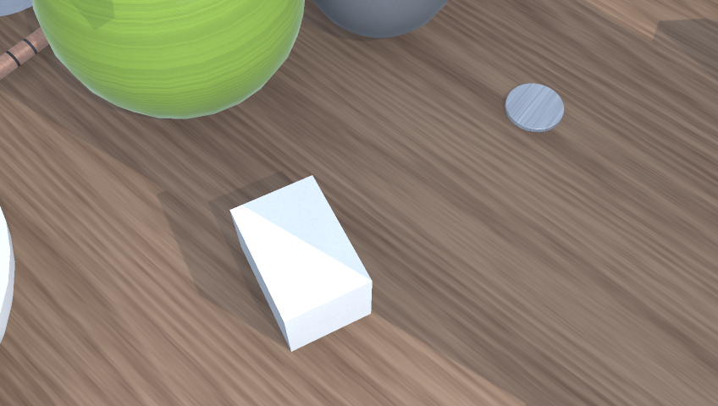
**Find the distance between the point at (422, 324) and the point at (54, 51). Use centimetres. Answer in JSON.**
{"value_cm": 13.8}

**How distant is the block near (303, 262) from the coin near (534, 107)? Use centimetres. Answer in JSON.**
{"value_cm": 10.6}

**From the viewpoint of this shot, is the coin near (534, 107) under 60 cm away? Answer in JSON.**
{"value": true}

